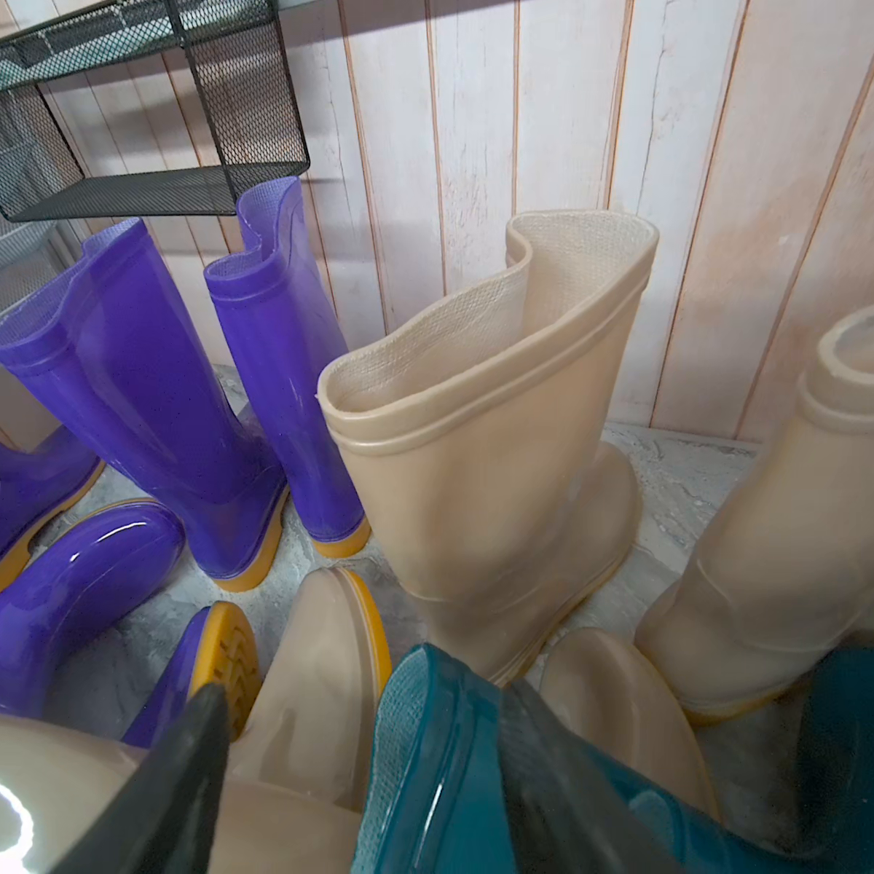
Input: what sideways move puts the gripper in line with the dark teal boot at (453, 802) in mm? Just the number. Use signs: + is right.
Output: +26
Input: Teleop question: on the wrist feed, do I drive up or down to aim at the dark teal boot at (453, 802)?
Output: down
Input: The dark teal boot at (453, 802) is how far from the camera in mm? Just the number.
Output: 152
